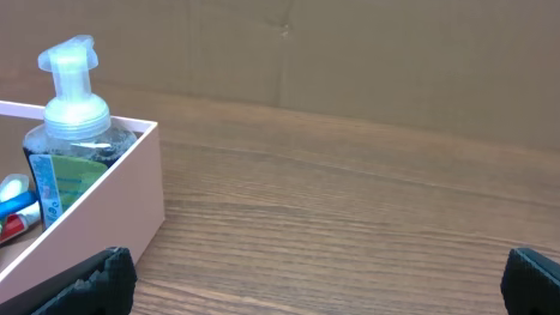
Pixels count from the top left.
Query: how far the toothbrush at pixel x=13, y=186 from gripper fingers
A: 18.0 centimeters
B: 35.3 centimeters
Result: B
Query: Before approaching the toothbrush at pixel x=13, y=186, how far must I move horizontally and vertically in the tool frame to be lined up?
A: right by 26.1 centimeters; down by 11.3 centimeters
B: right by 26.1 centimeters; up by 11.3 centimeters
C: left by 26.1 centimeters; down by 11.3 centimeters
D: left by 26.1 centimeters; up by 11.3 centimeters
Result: C
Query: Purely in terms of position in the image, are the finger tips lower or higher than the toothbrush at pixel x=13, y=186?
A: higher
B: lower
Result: B
